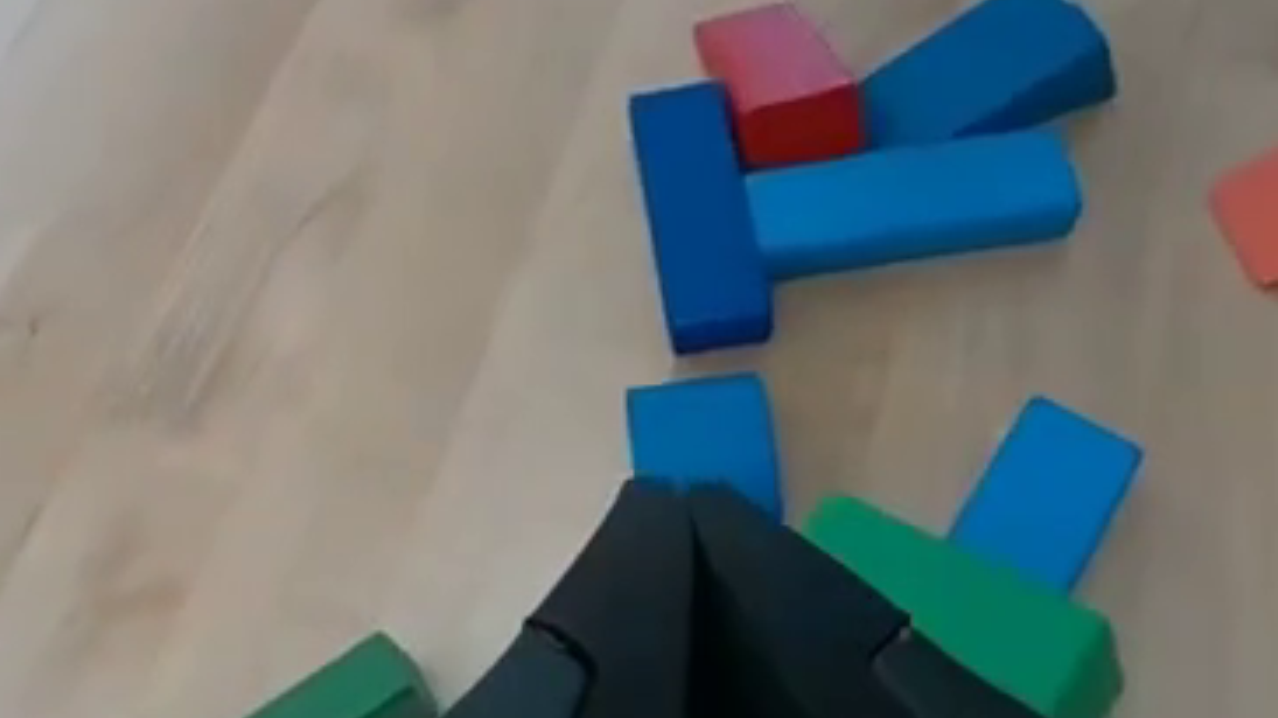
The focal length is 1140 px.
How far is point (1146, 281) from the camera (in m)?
0.26
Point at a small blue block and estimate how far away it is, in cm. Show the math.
Pixel: (1013, 68)
Edge pixels: (895, 146), (1089, 22)
Apparent size = √((1089 − 895)² + (146 − 22)²) = 230 px
Real size ≈ 5.4 cm
Distance = focal length × real size / apparent size = 1140 × 5.4 / 230 = 26.8 cm
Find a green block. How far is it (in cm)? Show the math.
Pixel: (1020, 635)
Edge pixels: (813, 515), (1119, 692)
Apparent size = √((1119 − 813)² + (692 − 515)²) = 354 px
Real size ≈ 6.3 cm
Distance = focal length × real size / apparent size = 1140 × 6.3 / 354 = 20.3 cm
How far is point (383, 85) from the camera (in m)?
0.33
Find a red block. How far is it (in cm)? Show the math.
Pixel: (765, 50)
Edge pixels: (734, 105), (838, 62)
Apparent size = √((838 − 734)² + (105 − 62)²) = 113 px
Real size ≈ 2.9 cm
Distance = focal length × real size / apparent size = 1140 × 2.9 / 113 = 29.3 cm
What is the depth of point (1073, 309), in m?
0.26
